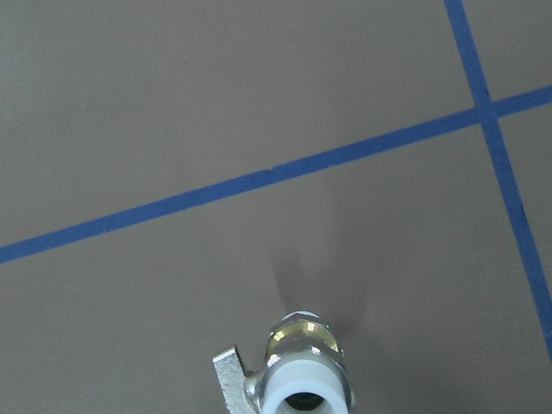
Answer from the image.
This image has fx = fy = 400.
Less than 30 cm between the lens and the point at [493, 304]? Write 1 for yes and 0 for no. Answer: 1
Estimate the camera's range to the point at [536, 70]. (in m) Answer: About 0.236 m.
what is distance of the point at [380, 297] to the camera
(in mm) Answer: About 243 mm.
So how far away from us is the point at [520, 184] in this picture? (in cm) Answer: About 23.8 cm.
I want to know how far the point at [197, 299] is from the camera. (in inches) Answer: About 9.8 in.
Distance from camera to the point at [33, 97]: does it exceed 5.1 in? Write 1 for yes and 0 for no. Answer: 1
